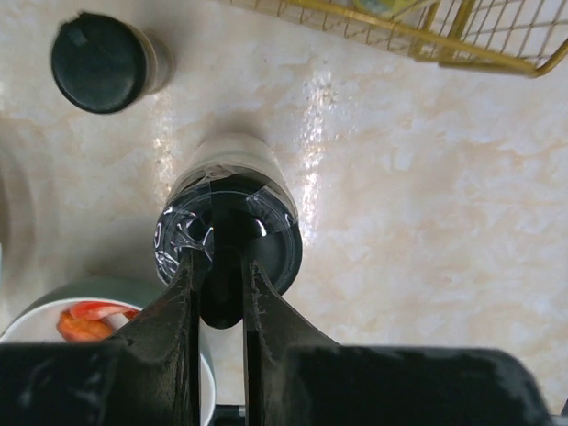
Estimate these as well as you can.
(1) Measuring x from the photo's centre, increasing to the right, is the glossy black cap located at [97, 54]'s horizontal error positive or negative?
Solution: Negative.
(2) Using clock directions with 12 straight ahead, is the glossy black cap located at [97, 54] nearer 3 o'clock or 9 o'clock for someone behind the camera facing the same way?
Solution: 9 o'clock.
